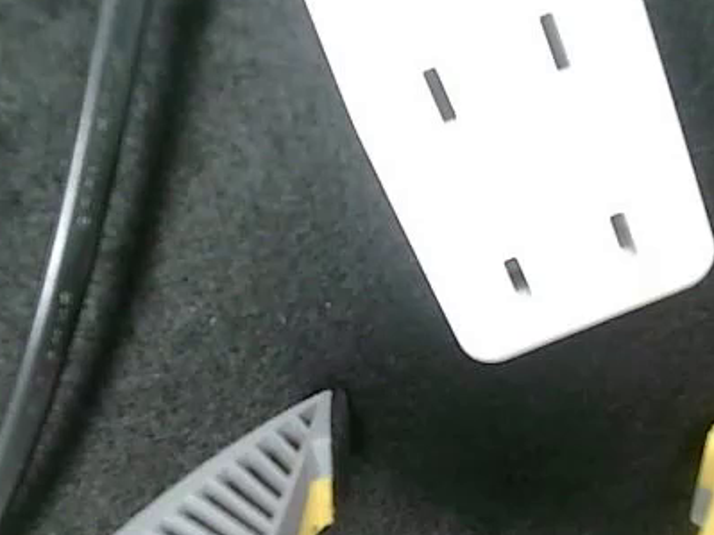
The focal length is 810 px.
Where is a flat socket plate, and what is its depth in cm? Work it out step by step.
Location: (519, 142)
Edges: (361, 143), (651, 27)
Apparent size = √((651 - 361)² + (143 - 27)²) = 312 px
Real size ≈ 3.0 cm
Depth = focal length · real size / apparent size = 810 · 3.0 / 312 = 7.8 cm
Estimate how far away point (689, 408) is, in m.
0.117
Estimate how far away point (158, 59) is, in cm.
9.8
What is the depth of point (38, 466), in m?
0.120
